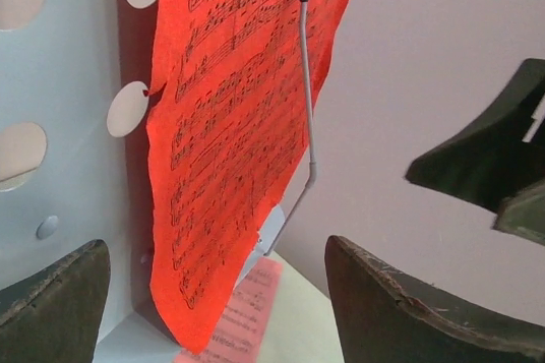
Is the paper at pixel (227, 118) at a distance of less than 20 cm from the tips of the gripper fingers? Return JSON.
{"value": true}
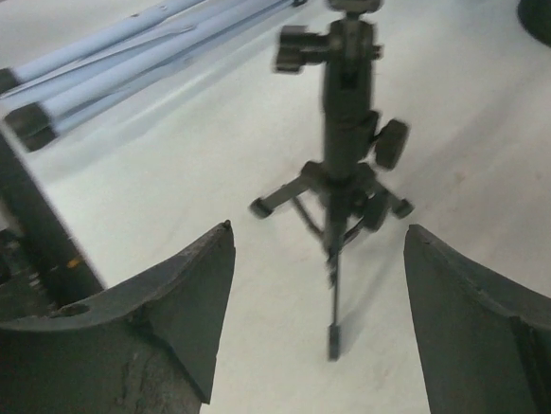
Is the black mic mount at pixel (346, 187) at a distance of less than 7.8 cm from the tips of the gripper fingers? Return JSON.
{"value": true}
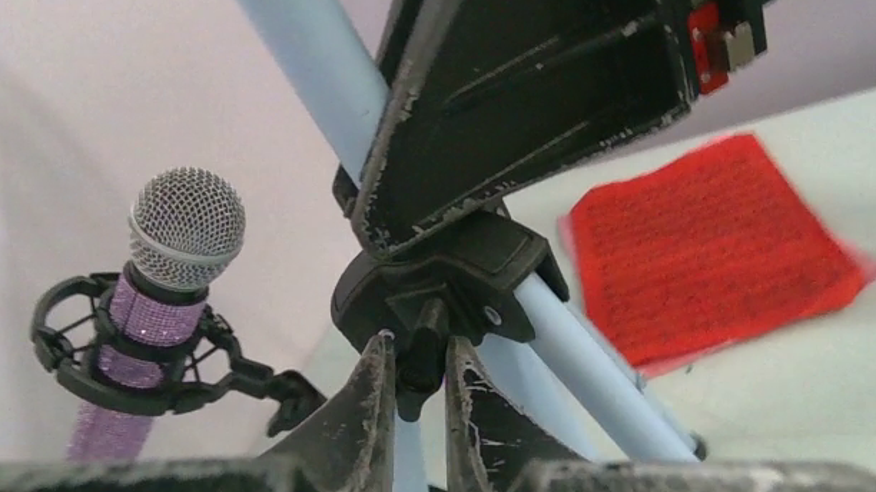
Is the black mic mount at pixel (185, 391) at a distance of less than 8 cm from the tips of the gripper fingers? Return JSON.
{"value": false}
